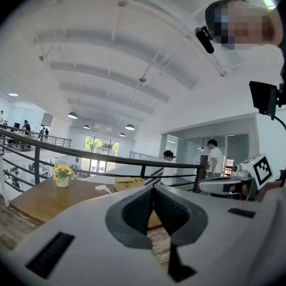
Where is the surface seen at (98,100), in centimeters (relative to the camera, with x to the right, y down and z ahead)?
(-260.8, -246.2, 436.9)

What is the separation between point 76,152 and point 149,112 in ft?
15.40

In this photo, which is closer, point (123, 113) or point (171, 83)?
point (171, 83)

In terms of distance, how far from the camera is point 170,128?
3.25 metres

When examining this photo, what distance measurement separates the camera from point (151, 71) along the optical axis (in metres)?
2.38

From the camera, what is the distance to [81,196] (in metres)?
0.50

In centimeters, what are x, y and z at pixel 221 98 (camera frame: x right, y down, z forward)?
(191.4, -112.0, 141.7)

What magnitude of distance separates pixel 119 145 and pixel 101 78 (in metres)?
4.41

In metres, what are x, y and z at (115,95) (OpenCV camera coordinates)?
(-1.505, -2.532, 4.092)

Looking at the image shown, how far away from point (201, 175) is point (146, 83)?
374.2 cm

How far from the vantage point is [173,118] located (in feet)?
10.39

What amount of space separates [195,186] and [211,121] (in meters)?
1.69

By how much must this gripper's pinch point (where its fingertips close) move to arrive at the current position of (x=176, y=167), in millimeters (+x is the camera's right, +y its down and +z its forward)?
(555, 373, 1257)

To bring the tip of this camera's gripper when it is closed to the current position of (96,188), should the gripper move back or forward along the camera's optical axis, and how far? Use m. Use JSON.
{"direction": "forward", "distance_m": 0.562}

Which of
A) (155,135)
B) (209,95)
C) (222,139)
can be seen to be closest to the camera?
(209,95)

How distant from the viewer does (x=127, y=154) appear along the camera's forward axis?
6.18 m

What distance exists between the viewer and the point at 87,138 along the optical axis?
18.250 ft

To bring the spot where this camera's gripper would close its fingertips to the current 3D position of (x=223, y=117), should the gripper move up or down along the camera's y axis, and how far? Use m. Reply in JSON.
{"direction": "up", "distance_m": 0.666}

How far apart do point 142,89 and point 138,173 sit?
333.1cm

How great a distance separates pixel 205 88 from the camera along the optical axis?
6.123 ft

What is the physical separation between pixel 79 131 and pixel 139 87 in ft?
17.39

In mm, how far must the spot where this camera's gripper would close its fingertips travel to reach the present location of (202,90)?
3085

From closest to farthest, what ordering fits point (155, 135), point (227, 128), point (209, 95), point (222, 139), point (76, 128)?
point (209, 95) < point (227, 128) < point (222, 139) < point (155, 135) < point (76, 128)

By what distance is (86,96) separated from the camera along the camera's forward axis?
3980 millimetres

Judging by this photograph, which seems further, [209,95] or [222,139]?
[222,139]

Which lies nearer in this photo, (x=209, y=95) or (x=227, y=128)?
(x=209, y=95)

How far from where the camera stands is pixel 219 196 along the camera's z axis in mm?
130
